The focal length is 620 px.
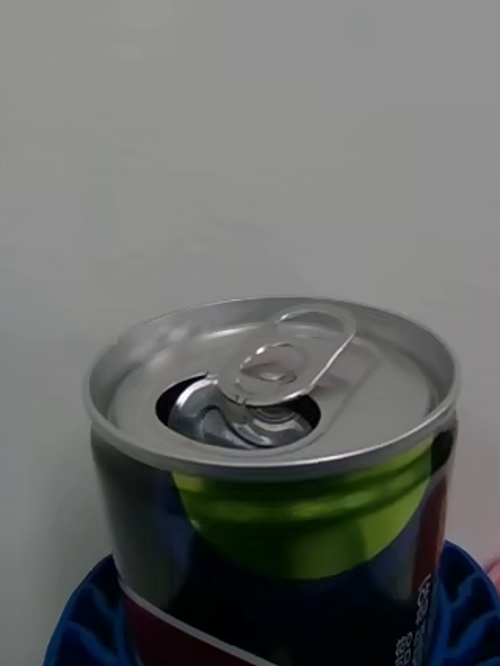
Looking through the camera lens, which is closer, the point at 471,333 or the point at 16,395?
the point at 16,395

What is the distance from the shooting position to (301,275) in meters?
0.18

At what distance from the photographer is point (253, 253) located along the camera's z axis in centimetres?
16.8

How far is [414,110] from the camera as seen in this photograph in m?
0.18

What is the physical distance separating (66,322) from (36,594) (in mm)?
76

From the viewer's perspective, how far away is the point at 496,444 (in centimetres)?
25.1

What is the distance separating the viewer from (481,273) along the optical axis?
0.21 metres

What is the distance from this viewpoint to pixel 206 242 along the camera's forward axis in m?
0.16

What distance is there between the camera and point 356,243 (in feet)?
0.60

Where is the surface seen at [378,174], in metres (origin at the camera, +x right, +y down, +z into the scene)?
(0.038, -0.046, 0.179)

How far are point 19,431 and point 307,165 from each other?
0.332 ft

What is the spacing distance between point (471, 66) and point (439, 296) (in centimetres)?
7.2

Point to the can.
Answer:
(275, 535)

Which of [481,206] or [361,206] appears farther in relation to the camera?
[481,206]

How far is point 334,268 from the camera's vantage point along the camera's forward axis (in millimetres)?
182

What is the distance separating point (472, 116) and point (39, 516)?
17.2 cm

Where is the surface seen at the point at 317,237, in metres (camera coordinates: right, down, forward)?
(0.019, -0.027, 0.176)

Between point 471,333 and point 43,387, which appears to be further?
point 471,333
